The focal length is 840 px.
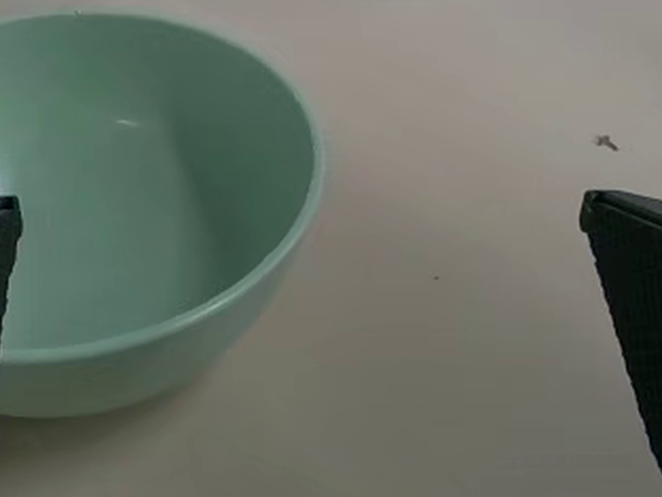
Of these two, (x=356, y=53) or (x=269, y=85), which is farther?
(x=356, y=53)

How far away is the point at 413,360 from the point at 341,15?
0.577 feet

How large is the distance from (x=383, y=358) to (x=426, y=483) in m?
0.035

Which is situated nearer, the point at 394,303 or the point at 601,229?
the point at 601,229

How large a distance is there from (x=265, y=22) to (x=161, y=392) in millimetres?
180

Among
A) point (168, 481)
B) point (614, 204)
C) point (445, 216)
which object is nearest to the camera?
point (614, 204)

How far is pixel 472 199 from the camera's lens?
0.268 meters

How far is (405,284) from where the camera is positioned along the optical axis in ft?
0.778

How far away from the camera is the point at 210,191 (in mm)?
242

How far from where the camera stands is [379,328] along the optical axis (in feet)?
0.739

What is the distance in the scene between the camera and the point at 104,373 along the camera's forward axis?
16.7cm

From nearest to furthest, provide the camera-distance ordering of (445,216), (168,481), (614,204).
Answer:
(614,204), (168,481), (445,216)

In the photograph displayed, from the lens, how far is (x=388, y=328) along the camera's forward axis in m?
0.226

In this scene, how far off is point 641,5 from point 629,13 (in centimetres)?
1.2

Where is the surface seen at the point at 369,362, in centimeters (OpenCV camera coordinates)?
(0.9, 2.8, 21.8)

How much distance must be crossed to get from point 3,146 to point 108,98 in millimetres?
35

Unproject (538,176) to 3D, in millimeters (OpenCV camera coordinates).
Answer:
(67, -24, 281)

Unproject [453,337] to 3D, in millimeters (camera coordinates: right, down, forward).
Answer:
(31, 22, 226)

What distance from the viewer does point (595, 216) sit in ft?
0.336

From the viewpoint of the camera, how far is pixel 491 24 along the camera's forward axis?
0.349 metres

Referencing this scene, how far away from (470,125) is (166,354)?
162mm

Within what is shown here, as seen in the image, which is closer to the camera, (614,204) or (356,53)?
(614,204)

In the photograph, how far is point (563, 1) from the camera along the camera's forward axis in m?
0.366
